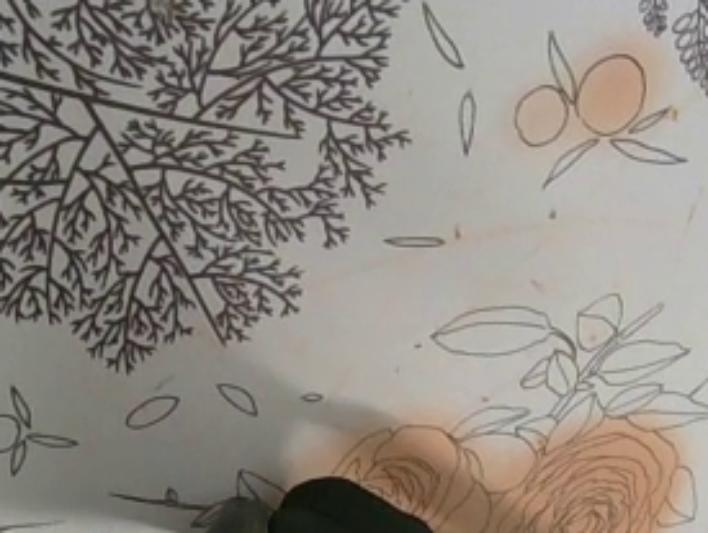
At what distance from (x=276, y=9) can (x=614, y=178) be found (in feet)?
0.192

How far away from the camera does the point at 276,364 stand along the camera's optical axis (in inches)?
5.44

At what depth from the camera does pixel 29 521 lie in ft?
0.429

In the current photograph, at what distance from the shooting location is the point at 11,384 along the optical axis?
0.400 feet

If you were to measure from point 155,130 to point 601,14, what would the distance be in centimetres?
6.1

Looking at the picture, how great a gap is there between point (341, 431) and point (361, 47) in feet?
0.181

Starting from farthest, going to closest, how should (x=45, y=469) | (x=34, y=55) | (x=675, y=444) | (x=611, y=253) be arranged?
(x=675, y=444)
(x=611, y=253)
(x=45, y=469)
(x=34, y=55)

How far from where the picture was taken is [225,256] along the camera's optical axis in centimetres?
12.8

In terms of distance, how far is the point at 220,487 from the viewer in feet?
0.468

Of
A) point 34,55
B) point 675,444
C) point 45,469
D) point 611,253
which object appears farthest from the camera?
point 675,444

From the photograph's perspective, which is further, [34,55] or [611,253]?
[611,253]

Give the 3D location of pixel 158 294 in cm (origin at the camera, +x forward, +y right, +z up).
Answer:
(12.6, -2.5, -0.4)

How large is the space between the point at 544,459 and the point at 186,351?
69mm

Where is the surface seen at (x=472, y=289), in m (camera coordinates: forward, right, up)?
(0.148, 0.017, -0.004)

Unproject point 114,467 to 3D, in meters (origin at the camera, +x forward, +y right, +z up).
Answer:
(0.133, -0.033, -0.027)

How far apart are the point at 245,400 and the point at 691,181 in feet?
0.244

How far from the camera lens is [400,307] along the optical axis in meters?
0.144

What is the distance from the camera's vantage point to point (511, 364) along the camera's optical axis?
0.516 ft

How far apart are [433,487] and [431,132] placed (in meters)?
0.059

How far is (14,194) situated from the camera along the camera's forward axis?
11.3 centimetres

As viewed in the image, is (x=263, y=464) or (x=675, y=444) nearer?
(x=263, y=464)

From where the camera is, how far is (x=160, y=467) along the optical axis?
0.448 ft

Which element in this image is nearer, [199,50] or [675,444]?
[199,50]
